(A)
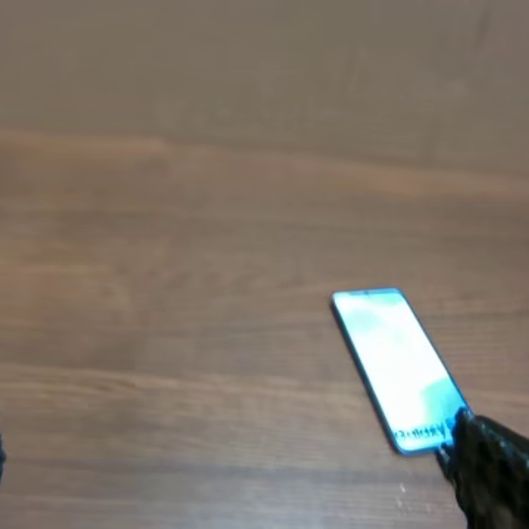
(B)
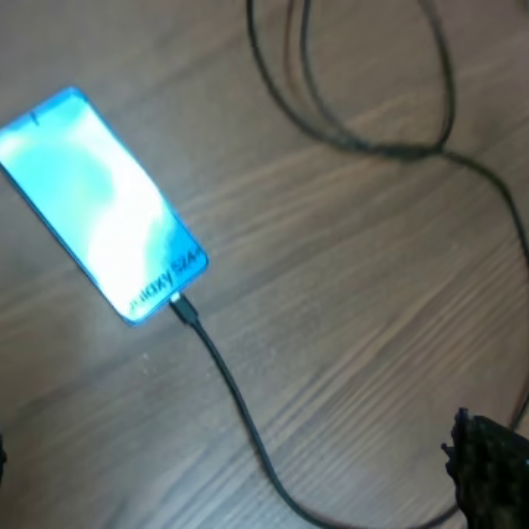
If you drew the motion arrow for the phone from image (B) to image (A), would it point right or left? right
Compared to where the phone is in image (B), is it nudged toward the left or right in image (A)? right
